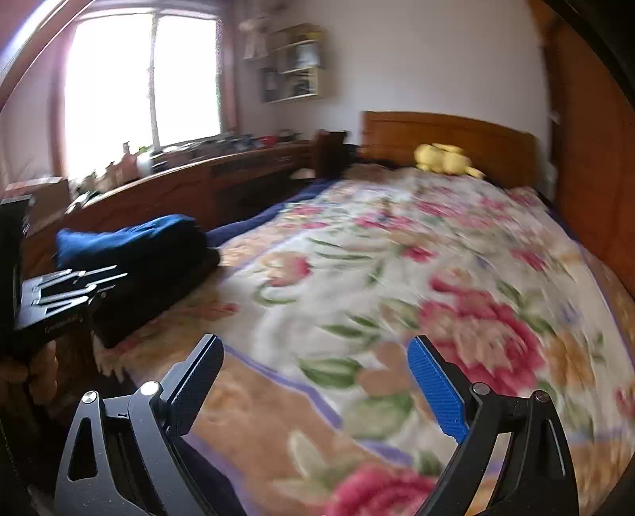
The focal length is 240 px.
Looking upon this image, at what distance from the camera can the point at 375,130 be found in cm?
167.5

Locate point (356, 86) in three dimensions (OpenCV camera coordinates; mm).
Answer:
(353, -1556, 1624)

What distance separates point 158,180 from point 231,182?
50.4 centimetres

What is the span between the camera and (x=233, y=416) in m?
0.219

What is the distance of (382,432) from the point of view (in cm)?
20.6

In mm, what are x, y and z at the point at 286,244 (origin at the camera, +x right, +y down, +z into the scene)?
(-73, -69, 637)

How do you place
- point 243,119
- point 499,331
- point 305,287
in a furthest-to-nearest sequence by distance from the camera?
point 243,119 → point 305,287 → point 499,331

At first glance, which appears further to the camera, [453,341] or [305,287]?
[305,287]

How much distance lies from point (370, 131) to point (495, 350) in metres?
1.885

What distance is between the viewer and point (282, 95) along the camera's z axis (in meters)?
1.760

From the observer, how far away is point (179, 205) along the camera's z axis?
1117 millimetres

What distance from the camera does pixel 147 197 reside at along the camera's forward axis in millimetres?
943

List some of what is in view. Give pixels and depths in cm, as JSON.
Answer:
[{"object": "folded dark blue garment", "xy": [131, 241], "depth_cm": 35.9}, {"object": "long wooden desk", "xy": [198, 186], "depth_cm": 119.2}, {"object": "yellow plush toy", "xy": [444, 158], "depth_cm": 133.4}, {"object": "blanket", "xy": [397, 278], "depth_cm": 47.4}]

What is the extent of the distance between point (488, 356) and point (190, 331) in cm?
45.2

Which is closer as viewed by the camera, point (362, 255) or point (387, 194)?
point (362, 255)

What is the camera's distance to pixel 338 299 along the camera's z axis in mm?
418

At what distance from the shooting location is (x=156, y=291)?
1.354ft

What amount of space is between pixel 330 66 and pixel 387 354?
2.318 m
